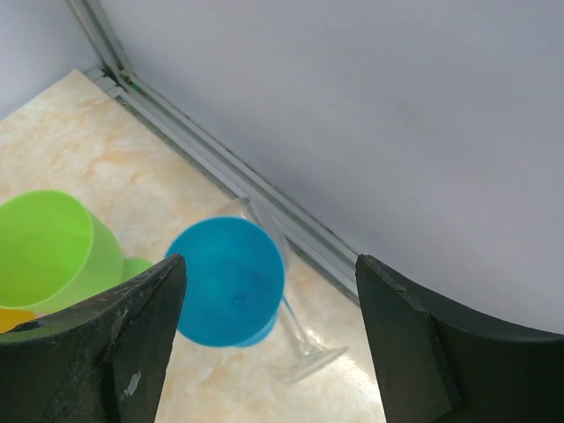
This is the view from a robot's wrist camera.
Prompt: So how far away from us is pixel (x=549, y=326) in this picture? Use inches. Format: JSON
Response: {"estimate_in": 11.0}

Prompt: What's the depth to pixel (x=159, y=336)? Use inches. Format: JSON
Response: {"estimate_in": 4.5}

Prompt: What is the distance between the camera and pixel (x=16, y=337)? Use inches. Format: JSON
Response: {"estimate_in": 2.5}

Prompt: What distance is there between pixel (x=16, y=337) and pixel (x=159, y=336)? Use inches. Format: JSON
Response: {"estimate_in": 2.1}

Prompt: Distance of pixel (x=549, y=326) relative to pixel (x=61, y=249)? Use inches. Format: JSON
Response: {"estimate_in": 16.3}

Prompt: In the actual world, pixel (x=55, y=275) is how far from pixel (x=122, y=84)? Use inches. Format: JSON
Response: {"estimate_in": 13.9}

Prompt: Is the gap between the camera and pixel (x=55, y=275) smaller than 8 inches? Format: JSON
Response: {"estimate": false}

